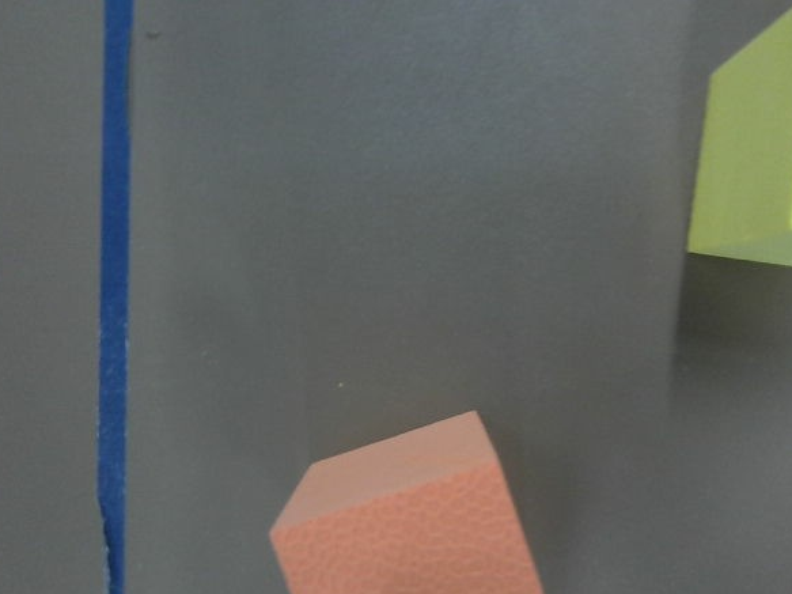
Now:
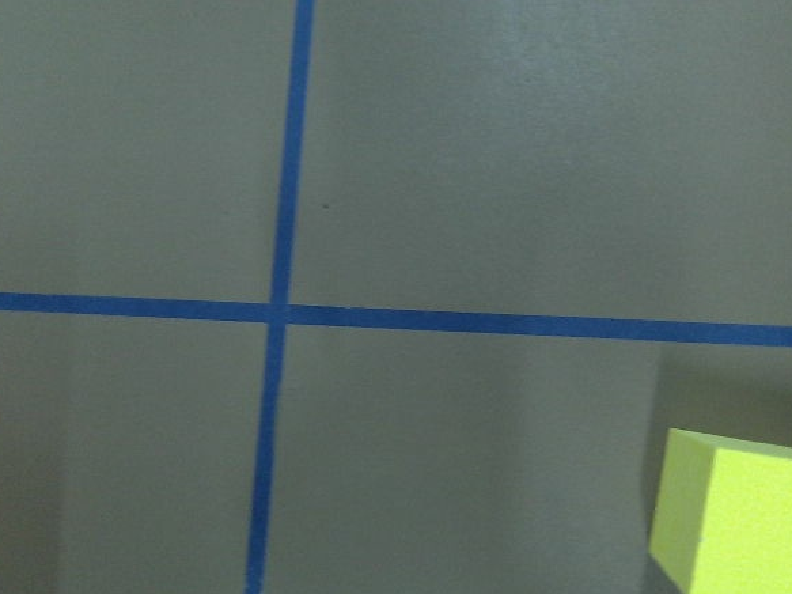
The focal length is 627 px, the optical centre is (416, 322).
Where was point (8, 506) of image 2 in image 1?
out of view
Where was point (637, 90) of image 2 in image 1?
out of view
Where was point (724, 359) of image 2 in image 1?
out of view
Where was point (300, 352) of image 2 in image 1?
out of view
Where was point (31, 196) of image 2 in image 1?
out of view
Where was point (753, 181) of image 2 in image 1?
out of view
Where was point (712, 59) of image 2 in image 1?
out of view
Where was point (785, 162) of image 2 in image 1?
out of view
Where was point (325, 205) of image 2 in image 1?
out of view
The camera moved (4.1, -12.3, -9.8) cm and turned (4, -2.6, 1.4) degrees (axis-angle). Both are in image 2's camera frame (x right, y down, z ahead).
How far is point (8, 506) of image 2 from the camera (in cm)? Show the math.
Match in image 1: out of view, so can't triangulate
Depth ~ 31.8 cm
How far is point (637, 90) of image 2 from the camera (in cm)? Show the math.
Match in image 1: out of view, so can't triangulate
Depth ~ 29.6 cm
